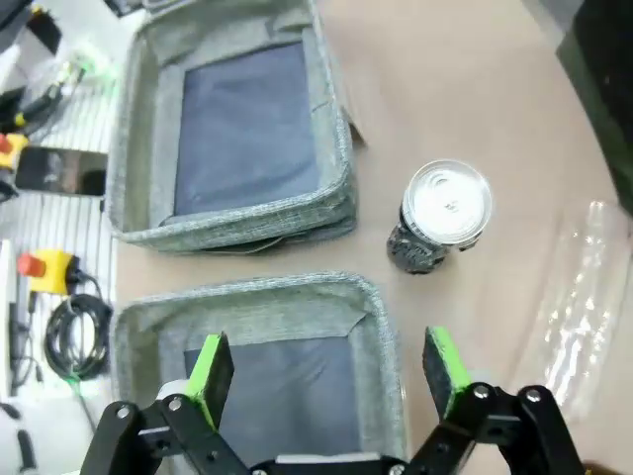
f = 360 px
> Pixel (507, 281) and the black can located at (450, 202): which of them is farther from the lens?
pixel (507, 281)
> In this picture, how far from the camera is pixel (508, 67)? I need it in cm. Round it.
roughly 37 cm
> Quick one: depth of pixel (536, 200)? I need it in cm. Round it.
roughly 33 cm
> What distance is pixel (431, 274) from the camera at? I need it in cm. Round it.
roughly 32 cm
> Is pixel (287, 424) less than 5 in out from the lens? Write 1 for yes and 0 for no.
0
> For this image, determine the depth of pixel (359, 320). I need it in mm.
roughly 300 mm
